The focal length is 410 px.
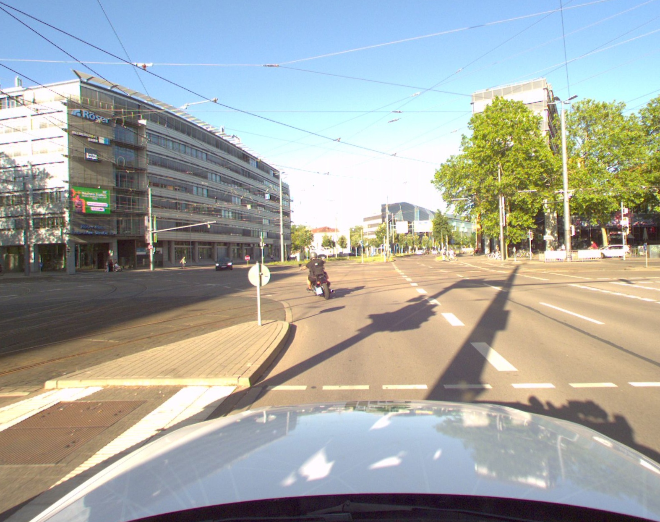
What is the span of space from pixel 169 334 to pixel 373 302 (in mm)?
5592

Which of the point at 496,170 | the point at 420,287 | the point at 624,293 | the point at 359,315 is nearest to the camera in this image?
the point at 359,315

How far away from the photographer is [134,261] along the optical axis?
64.3 m

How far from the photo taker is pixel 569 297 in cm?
1127

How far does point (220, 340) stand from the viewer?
268 inches

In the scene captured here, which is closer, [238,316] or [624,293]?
[238,316]

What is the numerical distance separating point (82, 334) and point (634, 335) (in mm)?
10476

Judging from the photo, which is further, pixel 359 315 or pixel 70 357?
pixel 359 315

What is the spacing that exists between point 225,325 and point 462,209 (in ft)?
162

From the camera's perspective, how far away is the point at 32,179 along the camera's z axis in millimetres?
57807

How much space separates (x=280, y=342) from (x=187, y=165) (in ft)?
232

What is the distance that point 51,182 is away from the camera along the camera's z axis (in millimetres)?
56357

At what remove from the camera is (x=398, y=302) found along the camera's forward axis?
11626 millimetres

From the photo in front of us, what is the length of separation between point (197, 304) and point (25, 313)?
16.8 ft

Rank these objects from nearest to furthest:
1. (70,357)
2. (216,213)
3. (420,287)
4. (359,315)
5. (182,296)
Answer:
(70,357), (359,315), (420,287), (182,296), (216,213)

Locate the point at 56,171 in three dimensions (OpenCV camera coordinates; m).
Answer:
(-34.94, -11.59, 56.28)

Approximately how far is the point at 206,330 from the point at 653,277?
1789 cm

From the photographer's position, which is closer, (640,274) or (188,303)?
(188,303)

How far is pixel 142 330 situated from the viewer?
29.7ft

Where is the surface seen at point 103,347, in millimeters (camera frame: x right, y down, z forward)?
(-3847, 1453, 7563)

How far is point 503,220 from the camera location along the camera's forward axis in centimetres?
4807

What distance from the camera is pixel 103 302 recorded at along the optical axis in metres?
15.7

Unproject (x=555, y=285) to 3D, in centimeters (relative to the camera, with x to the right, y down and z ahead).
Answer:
(870, 91, 1482)
